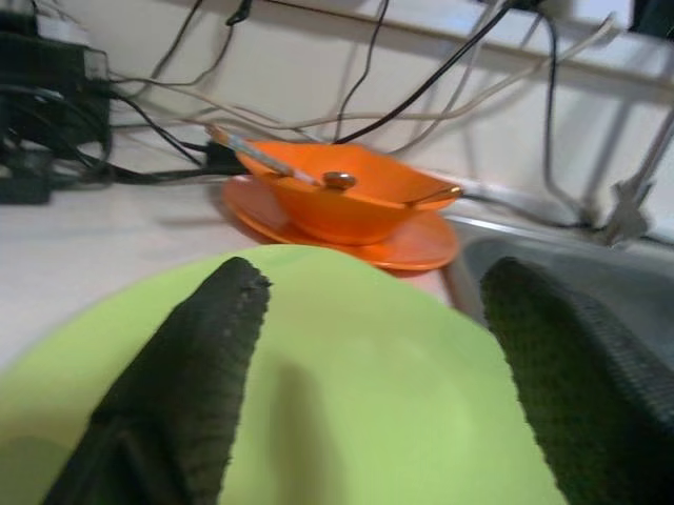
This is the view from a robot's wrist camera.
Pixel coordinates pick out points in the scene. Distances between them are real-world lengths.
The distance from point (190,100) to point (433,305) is 0.47 m.
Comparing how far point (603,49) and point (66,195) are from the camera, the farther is point (603,49).
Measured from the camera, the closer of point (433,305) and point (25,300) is point (25,300).
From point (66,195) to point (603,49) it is 0.61 m.
